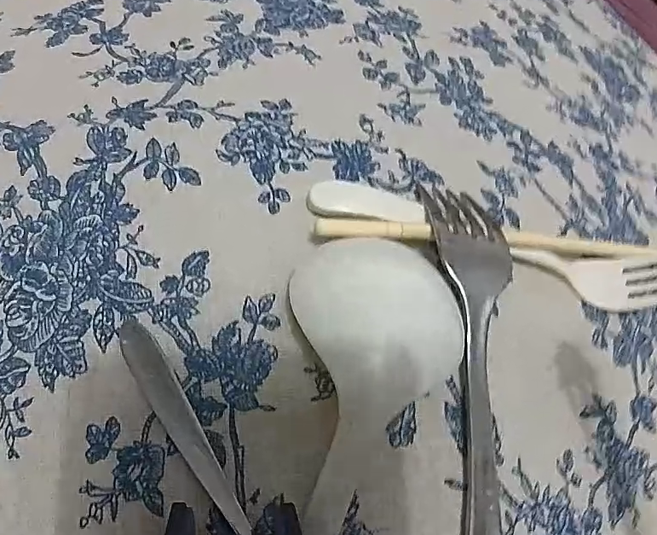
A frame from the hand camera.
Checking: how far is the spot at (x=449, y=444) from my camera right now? 14.4 cm
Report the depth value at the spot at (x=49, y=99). 18.8 cm
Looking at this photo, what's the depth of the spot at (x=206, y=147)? 18.6 cm
